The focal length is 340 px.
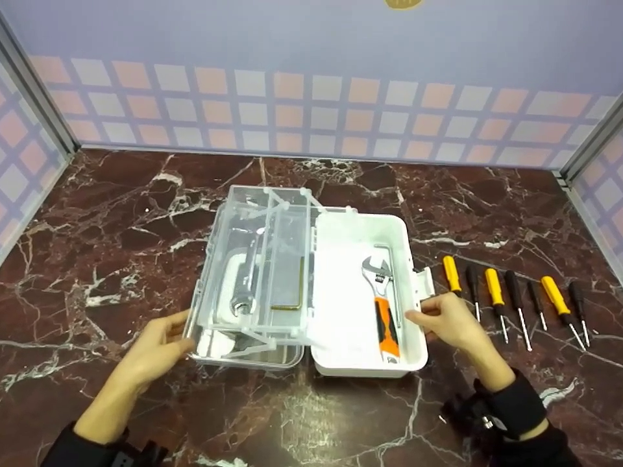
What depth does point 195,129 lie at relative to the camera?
792 millimetres

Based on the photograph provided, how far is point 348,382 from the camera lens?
494 mm

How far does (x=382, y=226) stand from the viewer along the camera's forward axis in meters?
0.62

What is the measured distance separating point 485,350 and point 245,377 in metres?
0.33

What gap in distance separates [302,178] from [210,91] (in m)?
0.26

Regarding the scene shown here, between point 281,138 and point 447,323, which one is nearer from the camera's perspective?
point 447,323

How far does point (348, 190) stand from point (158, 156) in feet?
1.42

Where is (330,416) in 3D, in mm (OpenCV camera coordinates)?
(26, 253, 465)

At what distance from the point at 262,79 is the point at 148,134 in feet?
1.00

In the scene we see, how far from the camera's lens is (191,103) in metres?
0.74

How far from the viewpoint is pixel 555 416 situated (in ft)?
1.56

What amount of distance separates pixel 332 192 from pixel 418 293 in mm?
309

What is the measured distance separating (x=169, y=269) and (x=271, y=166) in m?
0.32

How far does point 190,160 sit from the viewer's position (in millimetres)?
771

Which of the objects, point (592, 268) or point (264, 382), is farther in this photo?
point (592, 268)

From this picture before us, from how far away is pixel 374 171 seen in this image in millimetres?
779

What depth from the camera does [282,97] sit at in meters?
0.73

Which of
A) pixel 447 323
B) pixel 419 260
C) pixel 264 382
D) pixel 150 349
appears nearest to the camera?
pixel 150 349

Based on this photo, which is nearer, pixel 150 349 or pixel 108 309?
pixel 150 349

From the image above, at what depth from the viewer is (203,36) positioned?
0.64 meters

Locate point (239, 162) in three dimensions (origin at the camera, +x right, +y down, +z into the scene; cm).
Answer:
(-16.2, -15.9, 77.6)

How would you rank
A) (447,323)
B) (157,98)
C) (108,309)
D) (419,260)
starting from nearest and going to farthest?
1. (447,323)
2. (108,309)
3. (419,260)
4. (157,98)

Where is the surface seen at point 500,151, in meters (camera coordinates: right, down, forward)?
(0.458, -0.199, 0.810)
